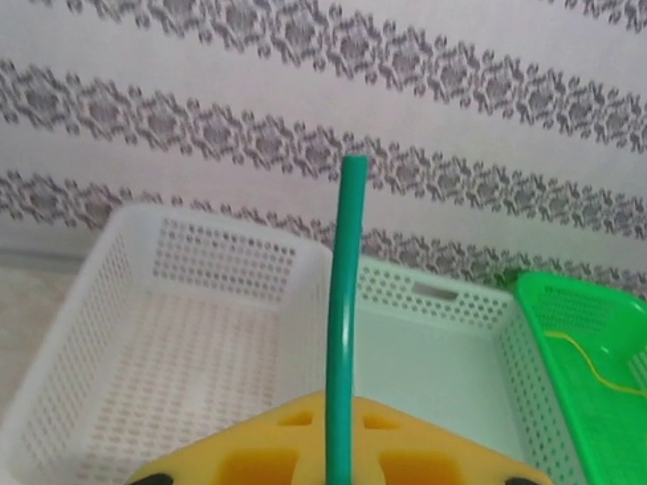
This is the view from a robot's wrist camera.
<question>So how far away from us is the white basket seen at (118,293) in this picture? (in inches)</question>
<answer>23 inches</answer>
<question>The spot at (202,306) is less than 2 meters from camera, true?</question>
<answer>yes</answer>
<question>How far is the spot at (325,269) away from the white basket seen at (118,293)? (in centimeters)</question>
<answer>24 centimeters</answer>
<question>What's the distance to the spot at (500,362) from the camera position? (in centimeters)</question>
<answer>73 centimeters</answer>
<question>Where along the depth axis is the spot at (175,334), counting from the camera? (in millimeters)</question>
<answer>608 millimeters</answer>
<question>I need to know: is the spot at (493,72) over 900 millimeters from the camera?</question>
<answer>no</answer>
